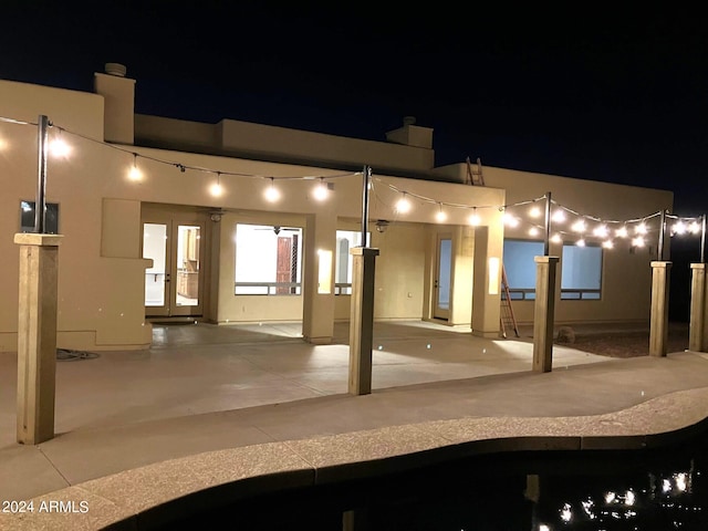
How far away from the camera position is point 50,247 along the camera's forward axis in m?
5.30

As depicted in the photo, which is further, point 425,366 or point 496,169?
point 496,169

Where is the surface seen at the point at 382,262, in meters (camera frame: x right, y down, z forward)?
(0.69, -0.07, 15.46)

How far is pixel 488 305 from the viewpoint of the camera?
1324cm

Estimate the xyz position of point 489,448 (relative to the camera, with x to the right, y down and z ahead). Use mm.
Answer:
(1224, 1654, 5684)

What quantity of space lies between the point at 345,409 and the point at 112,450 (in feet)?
8.01

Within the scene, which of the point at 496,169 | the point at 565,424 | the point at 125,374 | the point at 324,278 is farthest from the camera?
the point at 496,169

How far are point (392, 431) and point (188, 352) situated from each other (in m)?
5.27

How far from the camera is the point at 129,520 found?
148 inches

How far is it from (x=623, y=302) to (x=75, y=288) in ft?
46.1

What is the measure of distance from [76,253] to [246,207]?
2.79 m

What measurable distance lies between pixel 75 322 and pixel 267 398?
4277 mm

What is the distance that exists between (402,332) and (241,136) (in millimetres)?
5787

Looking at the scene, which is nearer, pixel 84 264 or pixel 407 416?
pixel 407 416

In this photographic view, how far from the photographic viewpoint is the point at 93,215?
387 inches

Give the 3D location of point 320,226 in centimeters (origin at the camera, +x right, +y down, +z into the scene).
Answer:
(-61, -71, 1143)

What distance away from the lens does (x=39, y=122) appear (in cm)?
541

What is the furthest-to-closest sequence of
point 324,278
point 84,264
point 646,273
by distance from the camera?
point 646,273 > point 324,278 > point 84,264

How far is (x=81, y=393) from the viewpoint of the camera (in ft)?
23.3

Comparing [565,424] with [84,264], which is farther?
[84,264]

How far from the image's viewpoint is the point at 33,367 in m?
5.23

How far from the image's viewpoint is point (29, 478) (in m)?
4.41

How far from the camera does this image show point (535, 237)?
1545 cm
